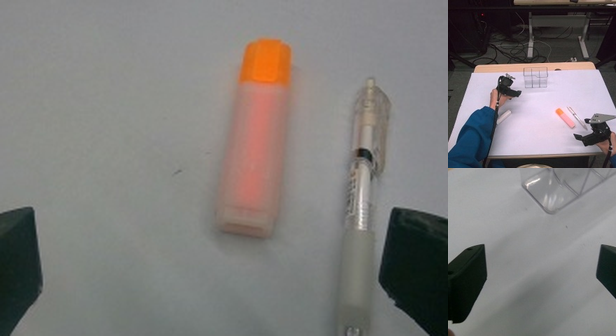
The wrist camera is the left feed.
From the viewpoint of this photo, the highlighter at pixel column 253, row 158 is 15.6 centimeters away.
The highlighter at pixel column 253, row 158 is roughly 2.6 centimeters across.
